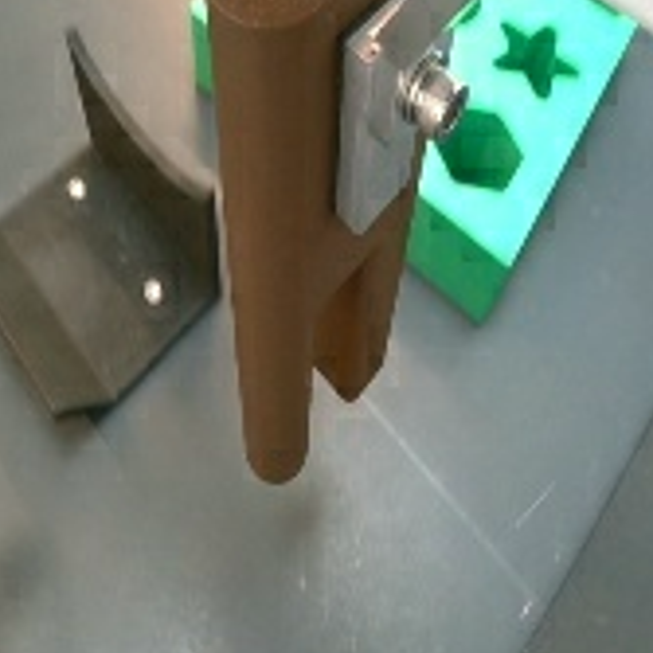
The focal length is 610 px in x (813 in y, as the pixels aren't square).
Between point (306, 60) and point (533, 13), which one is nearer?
point (306, 60)

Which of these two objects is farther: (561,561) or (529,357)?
(529,357)

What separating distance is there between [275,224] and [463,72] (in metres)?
0.276

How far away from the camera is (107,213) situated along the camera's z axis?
0.359 meters

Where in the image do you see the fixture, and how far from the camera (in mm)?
[72,263], 345 mm

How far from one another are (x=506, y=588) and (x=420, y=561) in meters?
0.043

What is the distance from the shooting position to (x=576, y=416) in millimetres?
349

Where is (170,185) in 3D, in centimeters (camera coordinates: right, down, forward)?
(-8.1, -5.5, 31.0)

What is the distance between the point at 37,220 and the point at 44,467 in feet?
0.374

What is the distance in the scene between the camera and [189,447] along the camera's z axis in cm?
32.0

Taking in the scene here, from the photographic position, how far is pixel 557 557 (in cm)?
31.9

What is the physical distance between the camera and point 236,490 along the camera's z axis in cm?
31.5

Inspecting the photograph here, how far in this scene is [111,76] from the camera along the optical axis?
41.0 centimetres

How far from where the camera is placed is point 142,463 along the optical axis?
314 mm

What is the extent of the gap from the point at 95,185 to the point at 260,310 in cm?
25.3

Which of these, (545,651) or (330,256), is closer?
(330,256)

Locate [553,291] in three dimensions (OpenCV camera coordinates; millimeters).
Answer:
(138, -17, 378)

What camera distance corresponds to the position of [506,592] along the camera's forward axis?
310mm
